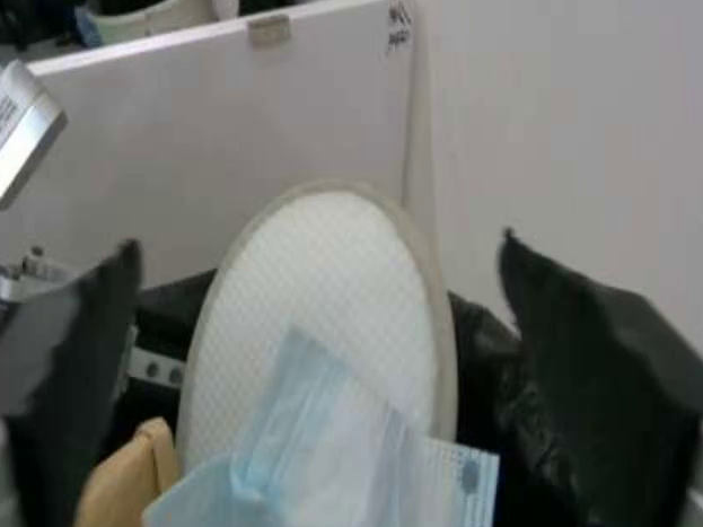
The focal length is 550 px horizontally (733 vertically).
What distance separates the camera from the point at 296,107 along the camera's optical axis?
1.979 ft

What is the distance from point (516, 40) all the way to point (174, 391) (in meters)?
0.388

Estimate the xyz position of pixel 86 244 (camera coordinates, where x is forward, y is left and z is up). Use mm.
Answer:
(551, 280, 15)

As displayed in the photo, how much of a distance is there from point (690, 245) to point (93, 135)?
19.43 inches

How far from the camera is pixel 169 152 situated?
55.5cm

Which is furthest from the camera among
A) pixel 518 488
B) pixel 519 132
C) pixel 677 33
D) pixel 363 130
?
pixel 363 130

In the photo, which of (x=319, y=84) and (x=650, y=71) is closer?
(x=650, y=71)

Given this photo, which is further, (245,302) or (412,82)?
(412,82)

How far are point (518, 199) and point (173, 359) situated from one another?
0.381m

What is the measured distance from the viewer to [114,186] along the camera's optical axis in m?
0.543

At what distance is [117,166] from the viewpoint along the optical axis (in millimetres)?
535

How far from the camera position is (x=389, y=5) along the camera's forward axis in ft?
1.999

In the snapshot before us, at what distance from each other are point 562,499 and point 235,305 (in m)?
0.126

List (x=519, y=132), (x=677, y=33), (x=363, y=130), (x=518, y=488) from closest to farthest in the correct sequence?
(x=518, y=488) < (x=677, y=33) < (x=519, y=132) < (x=363, y=130)

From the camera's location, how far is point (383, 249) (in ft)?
0.672

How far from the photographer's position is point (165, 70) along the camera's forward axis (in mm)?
520

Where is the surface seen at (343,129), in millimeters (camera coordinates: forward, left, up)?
(642, 11, 115)

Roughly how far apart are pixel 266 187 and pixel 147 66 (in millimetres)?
172

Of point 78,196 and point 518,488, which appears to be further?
point 78,196

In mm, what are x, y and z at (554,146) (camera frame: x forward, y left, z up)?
(484, -167, 72)

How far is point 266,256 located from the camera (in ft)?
0.720

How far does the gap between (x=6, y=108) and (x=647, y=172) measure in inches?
15.50

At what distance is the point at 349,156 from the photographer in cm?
66.3
